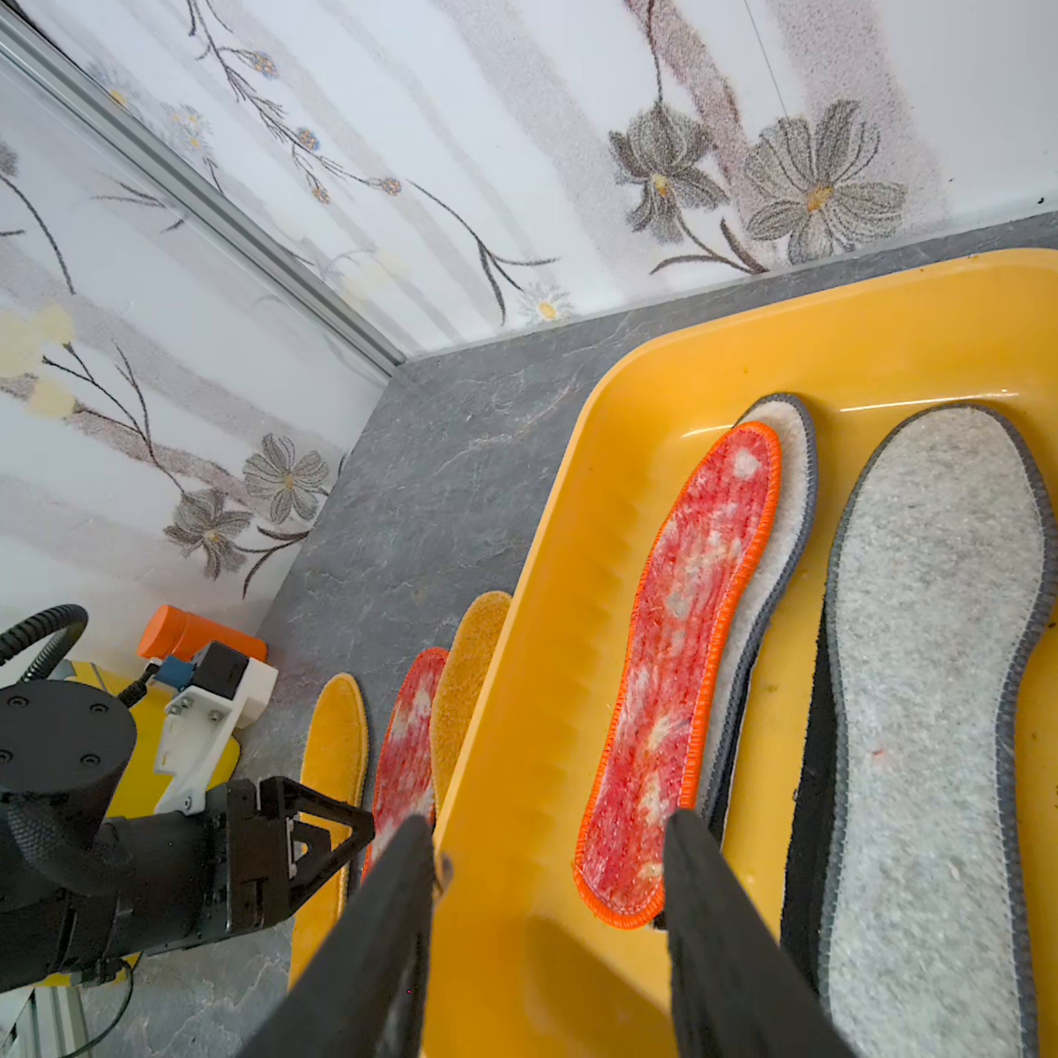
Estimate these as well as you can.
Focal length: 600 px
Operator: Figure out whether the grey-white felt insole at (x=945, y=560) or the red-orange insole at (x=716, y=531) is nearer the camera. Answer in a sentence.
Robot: Of the two, the red-orange insole at (x=716, y=531) and the grey-white felt insole at (x=945, y=560), the one nearest the camera is the grey-white felt insole.
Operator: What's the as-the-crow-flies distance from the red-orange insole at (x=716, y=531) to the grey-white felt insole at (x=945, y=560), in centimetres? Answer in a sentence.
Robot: As the crow flies, the red-orange insole at (x=716, y=531) to the grey-white felt insole at (x=945, y=560) is 10.1 centimetres.
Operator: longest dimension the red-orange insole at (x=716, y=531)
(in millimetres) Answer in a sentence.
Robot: The longest side of the red-orange insole at (x=716, y=531) is approximately 240 millimetres.
